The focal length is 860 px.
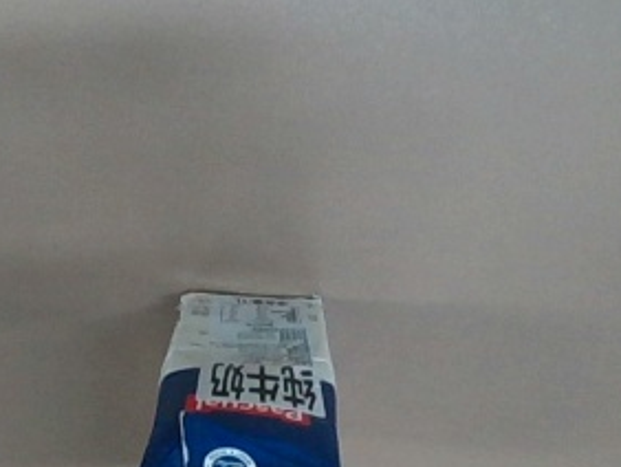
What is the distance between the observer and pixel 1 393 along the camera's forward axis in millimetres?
457

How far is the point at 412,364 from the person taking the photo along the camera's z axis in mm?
471

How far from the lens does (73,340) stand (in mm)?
452

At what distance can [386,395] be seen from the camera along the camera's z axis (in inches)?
18.72

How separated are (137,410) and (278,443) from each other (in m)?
0.20

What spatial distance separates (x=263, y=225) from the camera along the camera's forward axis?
44.3cm

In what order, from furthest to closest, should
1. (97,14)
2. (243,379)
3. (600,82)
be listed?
(600,82), (97,14), (243,379)

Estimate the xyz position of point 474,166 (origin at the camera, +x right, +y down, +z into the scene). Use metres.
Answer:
(0.081, -0.033, 0.443)

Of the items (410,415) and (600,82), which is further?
(410,415)

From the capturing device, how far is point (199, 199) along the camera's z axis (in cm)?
43.6

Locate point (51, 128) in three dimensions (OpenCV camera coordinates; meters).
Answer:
(-0.129, -0.052, 0.420)

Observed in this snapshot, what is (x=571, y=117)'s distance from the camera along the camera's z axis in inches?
17.32

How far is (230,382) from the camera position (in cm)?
33.9

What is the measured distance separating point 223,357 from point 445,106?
0.17m

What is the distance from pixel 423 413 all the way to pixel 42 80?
0.886 feet

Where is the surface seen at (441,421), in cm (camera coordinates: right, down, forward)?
(7.3, 10.7, 48.3)

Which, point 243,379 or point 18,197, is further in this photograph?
point 18,197

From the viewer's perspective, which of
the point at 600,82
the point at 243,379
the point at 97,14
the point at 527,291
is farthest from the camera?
the point at 527,291

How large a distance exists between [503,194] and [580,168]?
4.0cm

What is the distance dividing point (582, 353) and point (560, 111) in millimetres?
134

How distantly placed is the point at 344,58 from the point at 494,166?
0.307 feet

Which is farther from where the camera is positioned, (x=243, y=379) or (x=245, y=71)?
(x=245, y=71)

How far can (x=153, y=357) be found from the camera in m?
0.46
